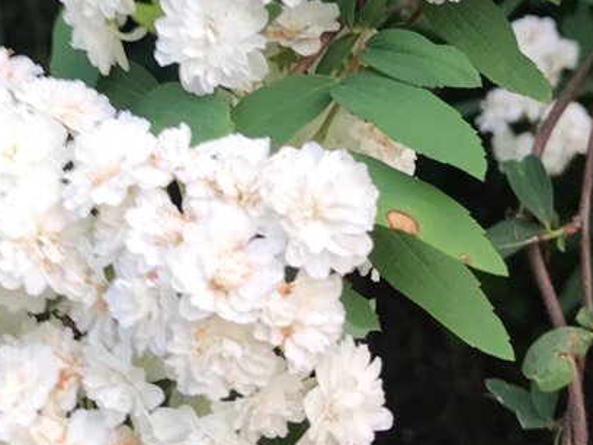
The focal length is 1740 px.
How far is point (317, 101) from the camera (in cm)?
30.7
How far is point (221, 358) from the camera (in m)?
0.274
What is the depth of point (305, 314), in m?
0.278
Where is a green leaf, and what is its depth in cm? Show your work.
Location: (413, 119)
Edges: (279, 83), (486, 162)
Apparent size = sqrt((486 - 279)**2 + (162 - 83)**2) = 222 px
Real size ~ 3.8 cm
Distance from the camera = focal length * real size / apparent size = 1740 * 3.8 / 222 = 29.8 cm
